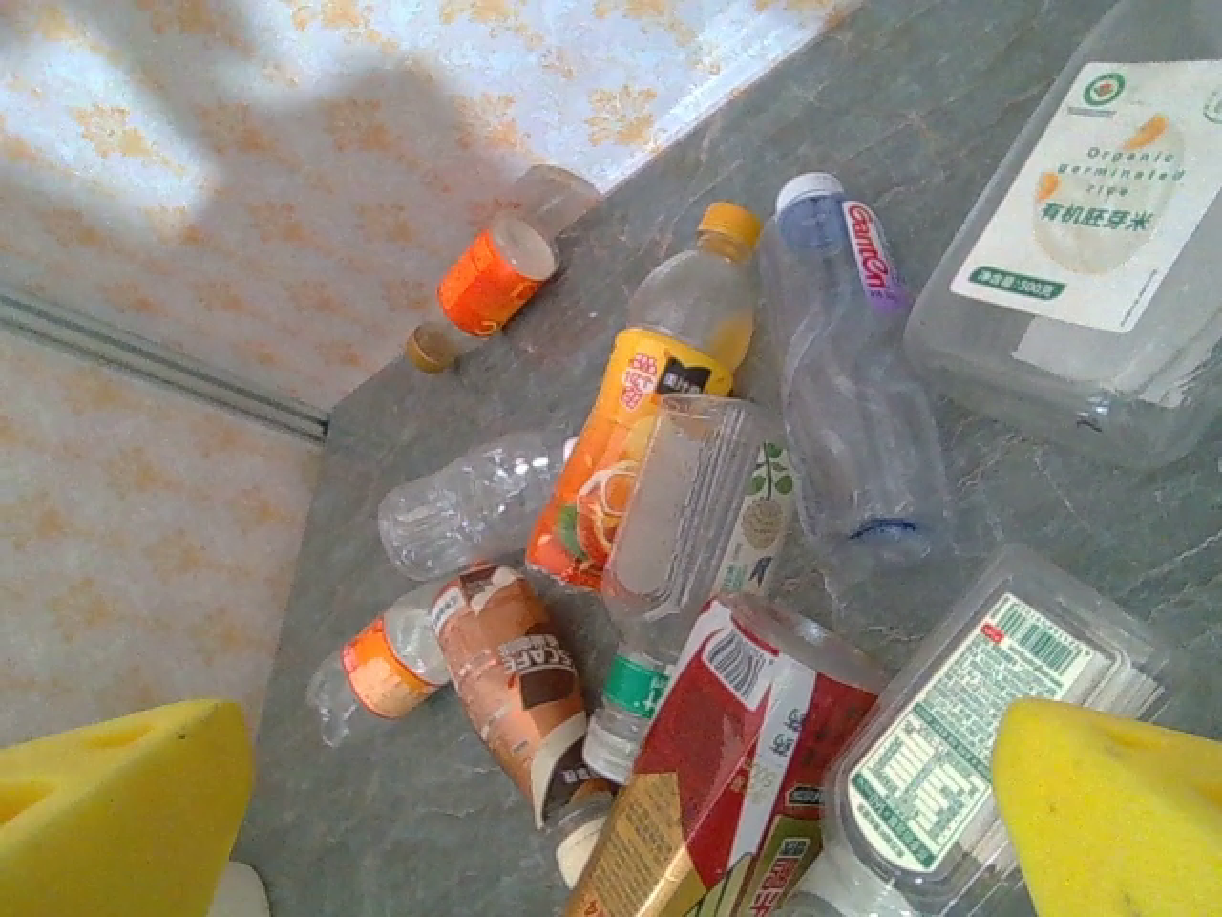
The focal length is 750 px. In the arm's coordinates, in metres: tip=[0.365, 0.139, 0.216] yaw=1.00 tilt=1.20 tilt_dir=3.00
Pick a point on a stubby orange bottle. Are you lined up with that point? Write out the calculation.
Stubby orange bottle: pixel (684, 342)
Spot straight below the gripper: (1133, 832)
Error right in the image ≈ -0.104 m
Error up in the image ≈ 0.209 m
Image right, in the arm's axes = (cos(yaw), sin(yaw)) = (cos(1.00), sin(1.00)) = (0.540, 0.841)
Image up, in the arm's axes = (-sin(yaw), cos(yaw)) = (-0.841, 0.540)
Move = error right * image right + error up * image up = -0.104 * (0.540, 0.841) + 0.209 * (-0.841, 0.540) = (-0.232, 0.025) m
Target = tip + move = (0.365, 0.139) + (-0.232, 0.025) = (0.133, 0.164) m
Length of the move = sqrt((-0.232)^2 + 0.025^2) = 0.233 m
Lined up (within 0.02 m)? 0.233 >= 0.02, so no
